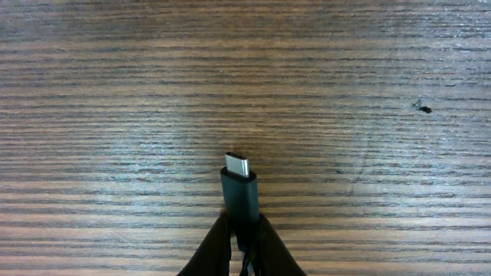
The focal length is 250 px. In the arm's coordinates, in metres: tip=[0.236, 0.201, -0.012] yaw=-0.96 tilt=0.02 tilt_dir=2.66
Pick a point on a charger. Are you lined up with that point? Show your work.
Charger: at (240, 188)
Going straight down, the gripper lands at: (242, 228)
Gap right in the picture ≈ -0.001 m
Gap up in the picture ≈ 0.021 m
Picture right, in the arm's axes = (cos(yaw), sin(yaw)) = (cos(-0.96), sin(-0.96)) = (0.574, -0.819)
Picture up, in the arm's axes = (-sin(yaw), cos(yaw)) = (0.819, 0.574)
Move = gap right × picture right + gap up × picture up = -0.001 × (0.574, -0.819) + 0.021 × (0.819, 0.574) = (0.017, 0.013) m
Target = tip + move = (0.236, 0.201) + (0.017, 0.013) = (0.253, 0.214) m
Length of the move = √(0.017² + 0.013²) = 0.021 m
Lined up (within 0.02 m)? 0.021 ≥ 0.02, so no
